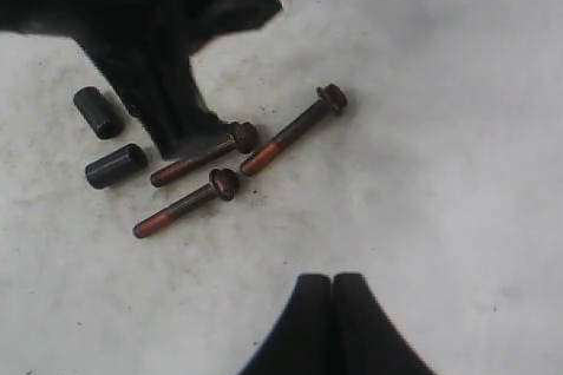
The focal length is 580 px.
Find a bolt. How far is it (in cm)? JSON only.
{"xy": [332, 100], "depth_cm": 31.9}
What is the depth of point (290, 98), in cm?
34.3
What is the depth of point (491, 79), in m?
0.30
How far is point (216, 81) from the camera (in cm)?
36.2
